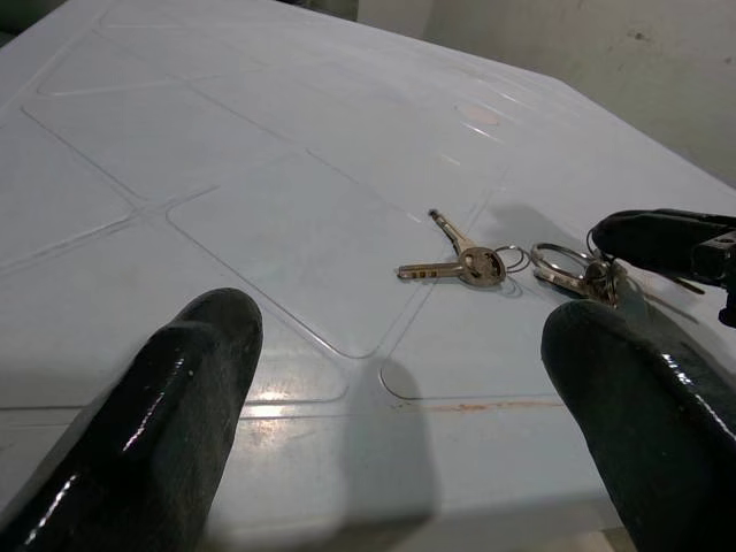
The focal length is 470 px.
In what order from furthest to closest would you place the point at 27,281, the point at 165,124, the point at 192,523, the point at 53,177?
the point at 165,124, the point at 53,177, the point at 27,281, the point at 192,523

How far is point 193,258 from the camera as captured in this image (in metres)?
0.177

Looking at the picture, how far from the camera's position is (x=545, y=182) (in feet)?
1.287

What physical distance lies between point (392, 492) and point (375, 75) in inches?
19.26

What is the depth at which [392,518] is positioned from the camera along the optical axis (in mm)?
122

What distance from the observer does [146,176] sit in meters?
0.215

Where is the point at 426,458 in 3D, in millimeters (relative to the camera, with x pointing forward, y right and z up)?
(138, 15, -54)

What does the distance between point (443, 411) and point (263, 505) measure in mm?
67

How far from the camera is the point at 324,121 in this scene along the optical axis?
35.1 cm

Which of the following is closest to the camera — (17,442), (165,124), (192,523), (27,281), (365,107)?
(192,523)

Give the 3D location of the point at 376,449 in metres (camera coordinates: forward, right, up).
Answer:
(0.135, 0.000, -0.050)

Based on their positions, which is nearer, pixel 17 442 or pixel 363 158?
pixel 17 442

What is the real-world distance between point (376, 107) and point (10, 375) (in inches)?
14.53

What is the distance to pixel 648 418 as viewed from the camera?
0.070 meters

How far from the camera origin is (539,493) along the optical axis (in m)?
0.143

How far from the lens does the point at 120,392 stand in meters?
0.062

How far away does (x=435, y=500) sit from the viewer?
0.128 meters

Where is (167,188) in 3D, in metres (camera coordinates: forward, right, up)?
(0.212, -0.095, 0.041)

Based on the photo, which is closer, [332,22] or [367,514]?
[367,514]

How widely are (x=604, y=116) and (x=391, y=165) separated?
0.603 metres

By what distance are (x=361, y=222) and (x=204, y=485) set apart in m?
0.177

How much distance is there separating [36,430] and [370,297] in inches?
4.62
